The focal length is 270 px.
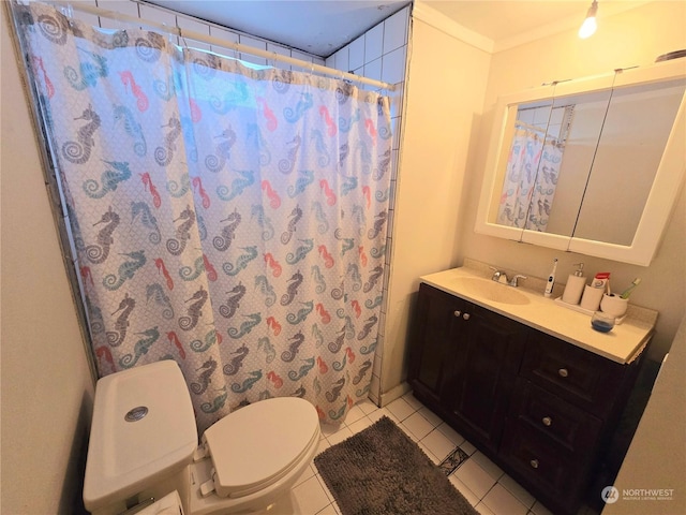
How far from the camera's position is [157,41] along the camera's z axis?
873mm

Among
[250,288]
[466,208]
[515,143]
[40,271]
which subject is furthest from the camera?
[466,208]

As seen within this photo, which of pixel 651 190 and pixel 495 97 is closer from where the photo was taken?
pixel 651 190

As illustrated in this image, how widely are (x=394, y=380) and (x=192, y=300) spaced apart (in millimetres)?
1422

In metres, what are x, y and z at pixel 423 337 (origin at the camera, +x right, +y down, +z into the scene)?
(0.50, 0.49, 1.68)

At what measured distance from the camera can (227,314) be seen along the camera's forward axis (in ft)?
3.92

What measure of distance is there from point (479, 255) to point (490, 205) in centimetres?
35

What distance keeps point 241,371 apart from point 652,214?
1.91m

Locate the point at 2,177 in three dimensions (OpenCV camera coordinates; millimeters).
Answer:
(-679, -159, 542)

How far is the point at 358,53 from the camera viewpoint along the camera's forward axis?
1.56m

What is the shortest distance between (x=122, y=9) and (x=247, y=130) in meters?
0.83

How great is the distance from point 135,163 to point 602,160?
199 cm

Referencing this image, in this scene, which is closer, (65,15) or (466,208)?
(65,15)

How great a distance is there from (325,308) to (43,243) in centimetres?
107

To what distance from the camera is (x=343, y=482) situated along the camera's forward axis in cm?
135

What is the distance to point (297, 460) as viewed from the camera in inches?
41.3

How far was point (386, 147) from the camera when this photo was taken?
142 cm

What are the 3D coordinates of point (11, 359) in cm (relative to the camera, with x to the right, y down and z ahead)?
(-60, 19, 49)

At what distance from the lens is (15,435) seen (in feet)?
1.55

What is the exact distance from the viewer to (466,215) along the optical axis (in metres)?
1.86

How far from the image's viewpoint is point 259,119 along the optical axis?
1.10m

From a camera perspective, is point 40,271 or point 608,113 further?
point 608,113

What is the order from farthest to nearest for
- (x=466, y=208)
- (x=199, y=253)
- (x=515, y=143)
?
1. (x=466, y=208)
2. (x=515, y=143)
3. (x=199, y=253)
